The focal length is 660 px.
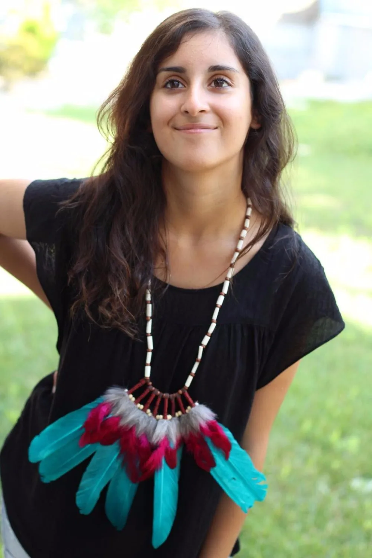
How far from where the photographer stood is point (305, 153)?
32.3ft

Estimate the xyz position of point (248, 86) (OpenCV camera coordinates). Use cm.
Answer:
(14, -45, 152)

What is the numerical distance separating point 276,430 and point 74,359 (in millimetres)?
1973

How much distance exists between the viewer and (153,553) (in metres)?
1.56

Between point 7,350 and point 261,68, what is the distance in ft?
9.22

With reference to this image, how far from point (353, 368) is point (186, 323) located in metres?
2.63

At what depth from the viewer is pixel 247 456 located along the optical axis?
5.01 ft

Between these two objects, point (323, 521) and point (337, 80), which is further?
point (337, 80)

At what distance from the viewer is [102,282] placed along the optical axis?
157cm

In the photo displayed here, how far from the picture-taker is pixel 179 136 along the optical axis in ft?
4.72

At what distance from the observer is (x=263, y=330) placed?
58.9 inches

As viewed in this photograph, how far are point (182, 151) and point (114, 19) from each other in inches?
784

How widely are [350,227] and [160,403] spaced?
5224 millimetres

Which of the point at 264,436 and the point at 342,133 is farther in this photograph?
the point at 342,133

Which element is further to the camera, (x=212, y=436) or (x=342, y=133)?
(x=342, y=133)

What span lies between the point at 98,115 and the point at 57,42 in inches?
589

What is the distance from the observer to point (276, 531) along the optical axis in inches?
103

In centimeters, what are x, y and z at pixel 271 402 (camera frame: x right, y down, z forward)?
(21, 30, 162)

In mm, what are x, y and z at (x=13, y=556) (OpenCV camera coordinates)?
(-433, 695, 1642)

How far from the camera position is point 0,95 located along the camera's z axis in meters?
13.3

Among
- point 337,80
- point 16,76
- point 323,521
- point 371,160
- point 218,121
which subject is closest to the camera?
point 218,121

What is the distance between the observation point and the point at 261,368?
5.03 ft

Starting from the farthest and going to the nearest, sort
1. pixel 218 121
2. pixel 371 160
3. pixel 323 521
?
pixel 371 160, pixel 323 521, pixel 218 121
